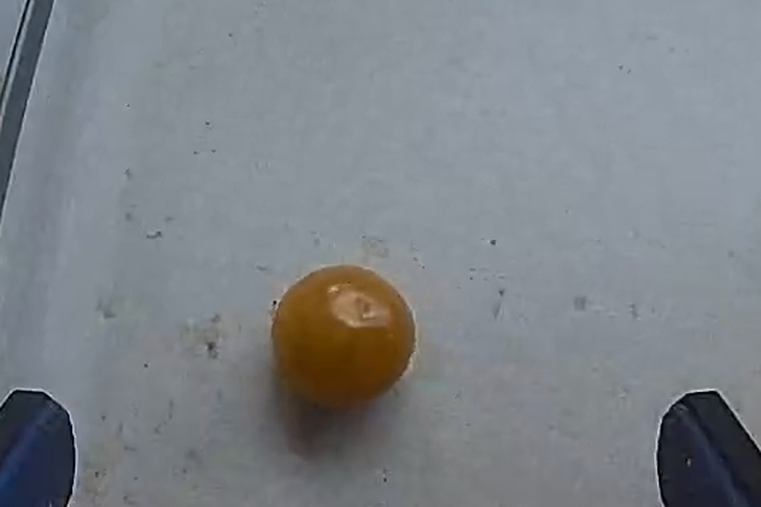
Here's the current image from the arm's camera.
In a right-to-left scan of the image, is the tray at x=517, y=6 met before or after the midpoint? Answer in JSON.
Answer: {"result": "before"}
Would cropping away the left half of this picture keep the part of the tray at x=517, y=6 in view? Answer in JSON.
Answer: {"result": "yes"}
